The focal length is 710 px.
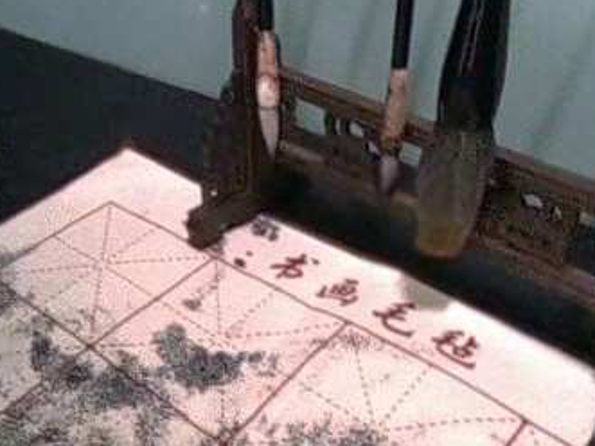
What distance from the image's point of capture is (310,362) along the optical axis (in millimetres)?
357

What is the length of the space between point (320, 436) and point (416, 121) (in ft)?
0.506

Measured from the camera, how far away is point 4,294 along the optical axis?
40.7 cm

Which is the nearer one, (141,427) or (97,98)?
(141,427)

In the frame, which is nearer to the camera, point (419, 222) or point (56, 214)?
point (419, 222)

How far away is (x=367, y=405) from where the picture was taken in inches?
13.21

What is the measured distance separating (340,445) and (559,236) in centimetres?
13.4

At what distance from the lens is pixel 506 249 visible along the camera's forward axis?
339 mm

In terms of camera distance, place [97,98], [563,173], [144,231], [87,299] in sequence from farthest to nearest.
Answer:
[97,98], [144,231], [87,299], [563,173]

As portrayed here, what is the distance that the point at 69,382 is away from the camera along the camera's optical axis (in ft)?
1.151

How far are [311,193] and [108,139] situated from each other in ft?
0.583

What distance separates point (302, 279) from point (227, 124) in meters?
0.100

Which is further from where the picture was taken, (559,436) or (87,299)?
(87,299)

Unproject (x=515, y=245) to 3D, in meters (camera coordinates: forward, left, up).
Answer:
(0.338, -0.101, -0.011)

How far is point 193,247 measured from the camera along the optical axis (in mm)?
438

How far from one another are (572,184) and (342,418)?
0.144 m

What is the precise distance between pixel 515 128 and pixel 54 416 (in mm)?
319

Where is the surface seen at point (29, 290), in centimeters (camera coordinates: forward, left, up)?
(40.8, 15.9, -4.0)

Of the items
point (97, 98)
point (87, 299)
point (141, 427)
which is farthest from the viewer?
point (97, 98)

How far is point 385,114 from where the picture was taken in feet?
1.109

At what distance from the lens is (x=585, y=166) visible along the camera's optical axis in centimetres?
43.8

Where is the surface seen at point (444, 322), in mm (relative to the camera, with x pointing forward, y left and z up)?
(378, -77, -53)

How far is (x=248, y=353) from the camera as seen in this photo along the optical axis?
14.42 inches
